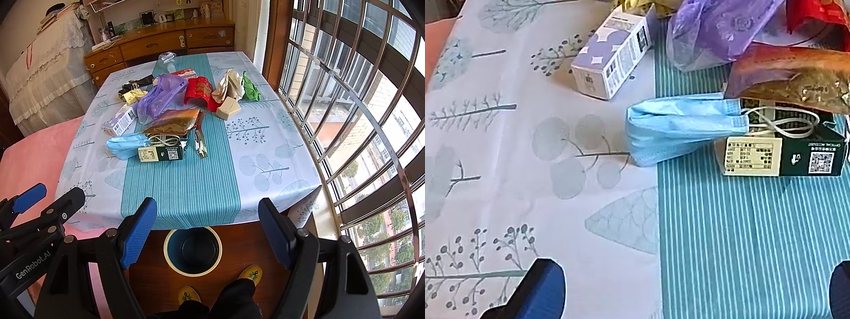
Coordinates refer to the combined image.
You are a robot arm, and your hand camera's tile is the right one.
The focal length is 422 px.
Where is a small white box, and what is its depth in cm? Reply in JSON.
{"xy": [613, 53], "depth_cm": 34.6}
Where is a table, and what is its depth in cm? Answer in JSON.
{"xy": [733, 260], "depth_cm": 28.5}
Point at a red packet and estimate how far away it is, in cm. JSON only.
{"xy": [822, 2], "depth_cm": 38.5}
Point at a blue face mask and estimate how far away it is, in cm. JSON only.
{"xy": [678, 129], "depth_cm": 27.6}
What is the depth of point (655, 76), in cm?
38.3
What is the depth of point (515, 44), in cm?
40.8
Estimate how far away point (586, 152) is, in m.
0.334
